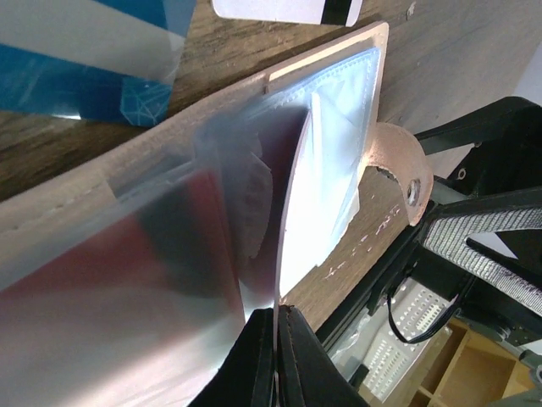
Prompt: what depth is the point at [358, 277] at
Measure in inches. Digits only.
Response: 11.4

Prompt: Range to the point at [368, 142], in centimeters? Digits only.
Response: 13.1

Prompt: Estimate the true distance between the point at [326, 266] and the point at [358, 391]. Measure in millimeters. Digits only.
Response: 787

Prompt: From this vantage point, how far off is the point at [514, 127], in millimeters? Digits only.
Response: 162

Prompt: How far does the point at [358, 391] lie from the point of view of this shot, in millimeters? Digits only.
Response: 831

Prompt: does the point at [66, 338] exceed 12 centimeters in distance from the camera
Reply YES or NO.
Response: NO

